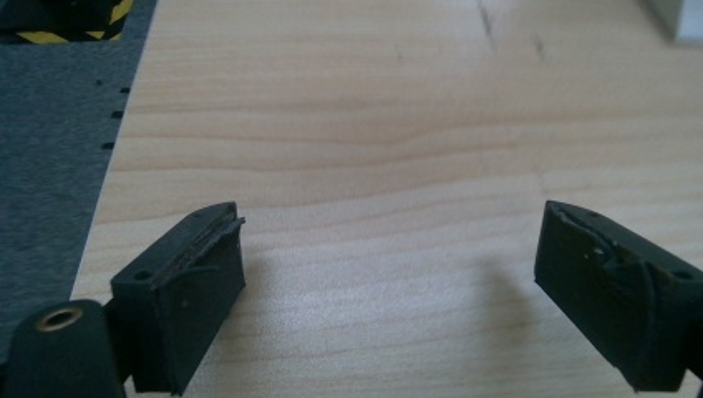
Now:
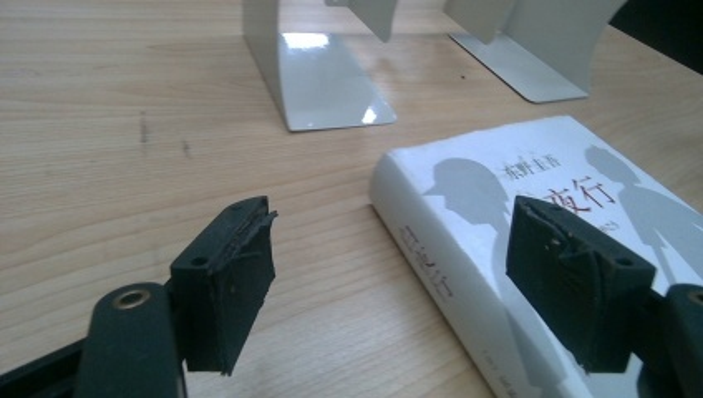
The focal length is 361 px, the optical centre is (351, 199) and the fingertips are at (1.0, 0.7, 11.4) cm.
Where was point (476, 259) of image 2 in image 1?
out of view
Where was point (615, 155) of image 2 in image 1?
out of view
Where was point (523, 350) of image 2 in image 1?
out of view
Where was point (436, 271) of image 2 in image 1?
out of view
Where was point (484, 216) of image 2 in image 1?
out of view
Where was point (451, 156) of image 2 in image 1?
out of view
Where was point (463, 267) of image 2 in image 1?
out of view
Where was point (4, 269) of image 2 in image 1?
[390, 161]
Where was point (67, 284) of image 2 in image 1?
[453, 194]
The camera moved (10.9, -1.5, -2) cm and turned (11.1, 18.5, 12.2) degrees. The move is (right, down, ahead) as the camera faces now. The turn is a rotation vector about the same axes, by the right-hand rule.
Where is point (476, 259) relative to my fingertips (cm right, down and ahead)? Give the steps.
Same point in image 1: out of view, so can't triangulate
Estimated depth ≈ 14.1 cm
Right of the camera = (x - centre x) · depth / focal length = (476 - 351) · 14.1 / 361 = 4.9 cm
Down from the camera = (y - centre y) · depth / focal length = (259 - 199) · 14.1 / 361 = 2.3 cm
Offset = (right, down, depth) - fingertips = (4.9, 2.3, 14.1) - (1.0, 0.7, 11.4) = (3.9, 1.6, 2.7) cm
Between the fingers? no
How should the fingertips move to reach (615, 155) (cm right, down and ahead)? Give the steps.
Same point in image 1: out of view, so can't triangulate
Estimated depth ≈ 21.3 cm
Right of the camera ≈ 15.8 cm
Down from the camera ≈ -2.6 cm
Offset = (right, down, depth) - fingertips = (15.8, -2.6, 21.3) - (1.0, 0.7, 11.4) = (14.8, -3.3, 9.9) cm
Between the fingers? no
